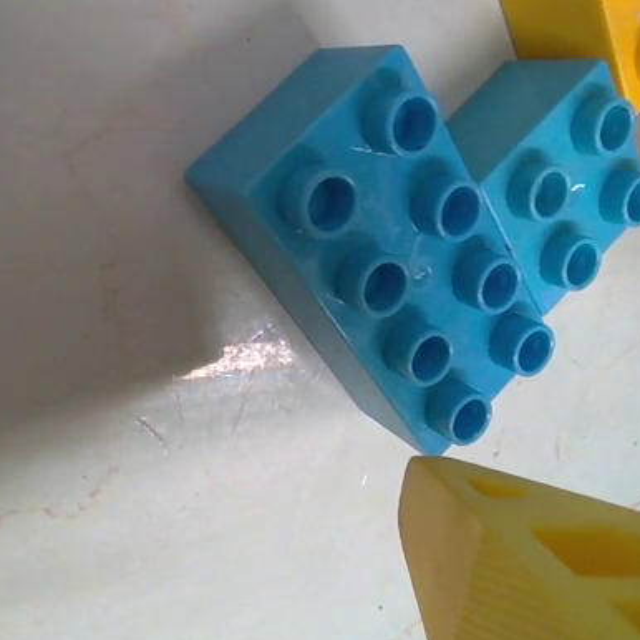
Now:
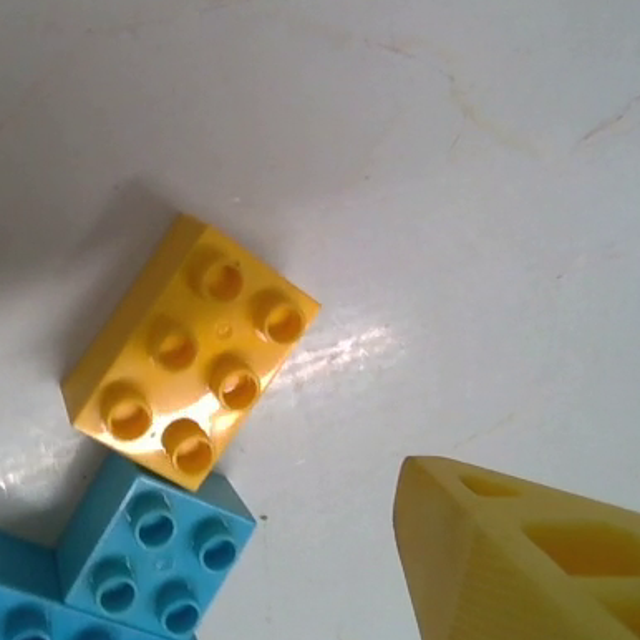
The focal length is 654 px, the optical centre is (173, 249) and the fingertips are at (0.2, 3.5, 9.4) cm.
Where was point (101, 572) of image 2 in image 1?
[530, 164]
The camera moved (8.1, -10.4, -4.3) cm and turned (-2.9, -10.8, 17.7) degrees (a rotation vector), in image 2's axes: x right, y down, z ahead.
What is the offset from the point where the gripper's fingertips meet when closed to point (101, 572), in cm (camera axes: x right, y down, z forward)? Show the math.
Match in image 1: (530, 164)
Lens distortion: small
With the camera's turn undone = (530, 164) rotated by (2.9, 10.8, -17.7) degrees = (658, -24)
Parallax in y = -24 - 572 = -596 px
Pixels from centre = -24 - 249 = -273 px
Depth = (focal length * move down - pixels from centre * move ahead) / parallax = (654 * (-10.4) - (-273) * (-4.3)) / (-596) = (-6801.6 - 1173.9) / (-596) = -7975.5 / (-596) = 13.4 cm
Right of the camera = (x - centre x) * depth / focal length = (101 - 173) * 13.4 / 654 = -1.5 cm
Down from the camera = (y - centre y) * depth / focal length = (572 - 249) * 13.4 / 654 = 6.6 cm
From the fingertips = (right, down, depth) - fingertips = (-1.5, 6.6, 13.4) - (0.2, 3.5, 9.4) = (-1.7, 3.1, 4.0) cm
Between the fingers? no
